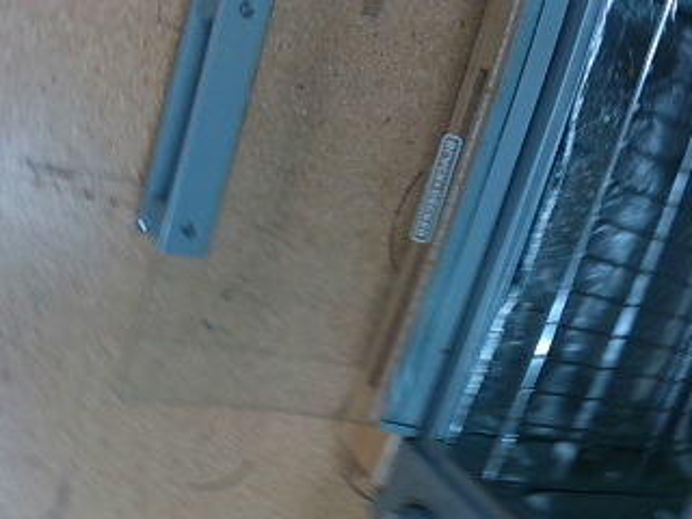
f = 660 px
Prompt: How far does the rack near x=617, y=238 lie from the point of view of this shot?
Response: About 42.4 cm.

Prompt: Along the camera's viewing axis, how much farther is the spot at pixel x=675, y=386 than the spot at pixel x=74, y=94?
Response: About 15.2 cm.

Prompt: What's the distance to the door handle near x=206, y=120 from the camera position?
Response: About 29.5 cm.

Prompt: I want to know how far the spot at pixel x=195, y=156 is from the rack near x=617, y=238.
Response: About 27.2 cm.

